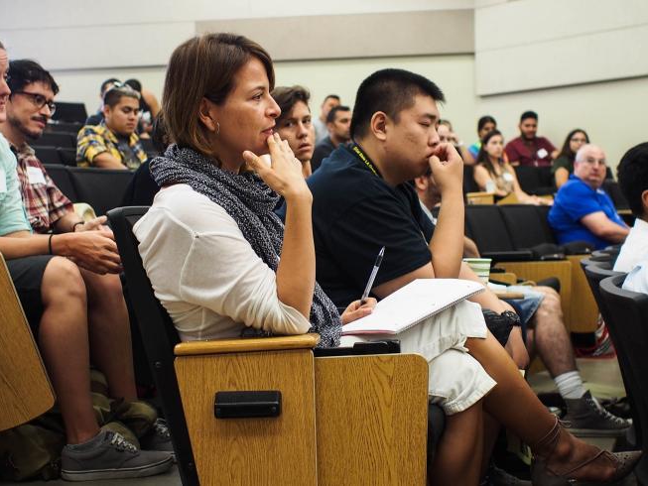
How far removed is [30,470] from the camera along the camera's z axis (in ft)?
8.25

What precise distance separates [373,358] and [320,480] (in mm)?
240

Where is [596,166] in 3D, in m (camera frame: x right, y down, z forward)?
(1.53, -0.43, 4.99)

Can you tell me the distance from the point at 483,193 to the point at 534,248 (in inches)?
92.3

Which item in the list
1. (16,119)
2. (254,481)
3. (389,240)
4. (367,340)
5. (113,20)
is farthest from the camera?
(113,20)

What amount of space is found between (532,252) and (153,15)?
7769mm

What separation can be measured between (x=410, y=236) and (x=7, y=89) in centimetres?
128

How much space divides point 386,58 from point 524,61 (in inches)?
65.4

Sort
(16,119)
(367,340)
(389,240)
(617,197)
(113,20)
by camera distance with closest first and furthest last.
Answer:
1. (367,340)
2. (389,240)
3. (16,119)
4. (617,197)
5. (113,20)

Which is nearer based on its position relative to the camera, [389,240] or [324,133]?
[389,240]

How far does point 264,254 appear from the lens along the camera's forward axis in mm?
1724

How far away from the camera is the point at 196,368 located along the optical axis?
1542 mm

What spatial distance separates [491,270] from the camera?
4.12 metres

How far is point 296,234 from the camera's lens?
1583 mm

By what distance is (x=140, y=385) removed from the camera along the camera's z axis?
3168 mm

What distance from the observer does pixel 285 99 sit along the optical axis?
3.39m

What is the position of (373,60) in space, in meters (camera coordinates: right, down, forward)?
(0.58, -2.13, 10.55)

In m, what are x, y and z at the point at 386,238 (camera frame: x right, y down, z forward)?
(0.16, -0.01, 2.29)

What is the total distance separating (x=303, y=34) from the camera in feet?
34.9

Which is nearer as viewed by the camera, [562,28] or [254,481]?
[254,481]

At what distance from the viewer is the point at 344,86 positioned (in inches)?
416

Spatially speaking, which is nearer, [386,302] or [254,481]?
[254,481]

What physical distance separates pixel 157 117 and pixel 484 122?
6.74 metres
